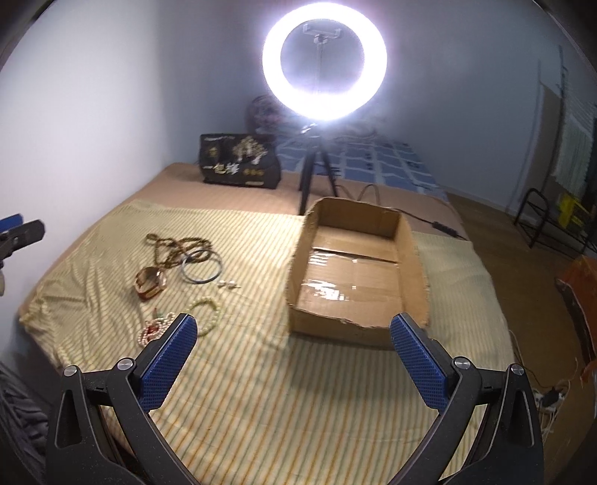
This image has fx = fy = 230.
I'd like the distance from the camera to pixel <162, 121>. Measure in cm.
Depth: 61.7 cm.
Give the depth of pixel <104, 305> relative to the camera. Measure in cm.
Roughly 27.7 cm.
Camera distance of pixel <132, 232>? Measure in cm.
I'd say 42.5 cm.
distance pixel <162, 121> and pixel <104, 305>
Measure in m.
Around 0.654 m, point to point.
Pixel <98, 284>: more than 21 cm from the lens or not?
yep
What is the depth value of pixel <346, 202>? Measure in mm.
The depth is 416 mm.
